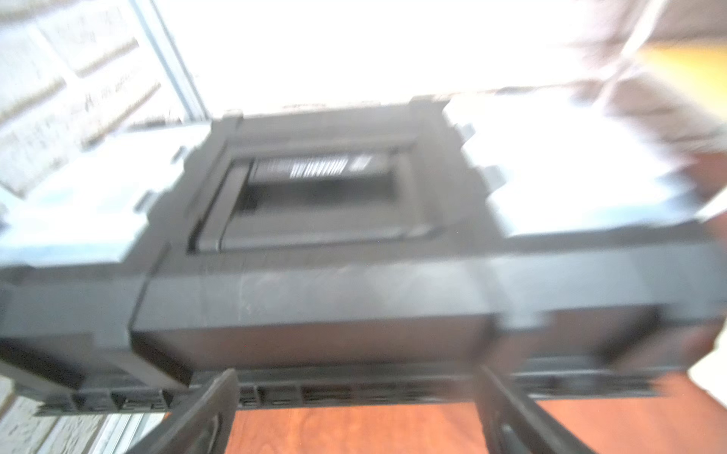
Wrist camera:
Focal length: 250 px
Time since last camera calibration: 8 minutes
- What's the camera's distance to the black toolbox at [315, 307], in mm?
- 115 mm
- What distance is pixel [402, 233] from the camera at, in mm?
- 129 mm
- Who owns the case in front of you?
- I can't tell from the photo who owns it.
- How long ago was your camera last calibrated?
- It was last calibrated 8 minutes ago.
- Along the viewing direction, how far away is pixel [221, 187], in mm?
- 176 mm
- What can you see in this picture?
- A large black plastic case with a handle recess and clear panels on its lid sits on a reddish-brown wooden surface in front of a pale brick wall, with two dark gripper fingers at the bottom edge.
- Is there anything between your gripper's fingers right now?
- No, the gripper's fingers look open with nothing held between them.
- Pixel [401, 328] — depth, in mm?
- 117 mm
